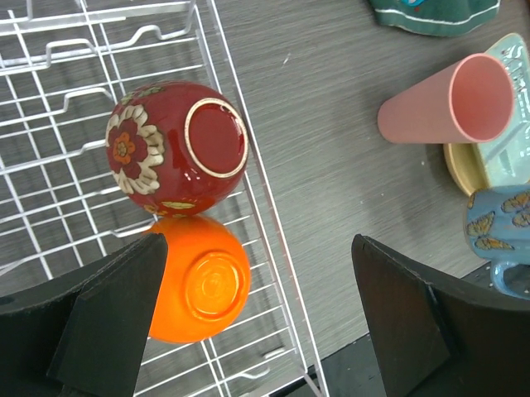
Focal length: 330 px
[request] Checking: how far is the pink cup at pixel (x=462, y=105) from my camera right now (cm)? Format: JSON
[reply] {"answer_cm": 38.0}
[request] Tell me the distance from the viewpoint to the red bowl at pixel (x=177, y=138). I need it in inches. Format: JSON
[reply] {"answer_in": 8.6}
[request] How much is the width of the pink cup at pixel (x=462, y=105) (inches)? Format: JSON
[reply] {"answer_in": 3.1}
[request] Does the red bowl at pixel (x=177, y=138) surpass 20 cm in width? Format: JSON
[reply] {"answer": false}
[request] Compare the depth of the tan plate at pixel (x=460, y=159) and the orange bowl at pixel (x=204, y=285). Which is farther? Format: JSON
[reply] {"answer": "tan plate"}
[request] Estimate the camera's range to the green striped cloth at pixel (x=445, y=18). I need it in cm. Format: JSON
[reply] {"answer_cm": 42.2}
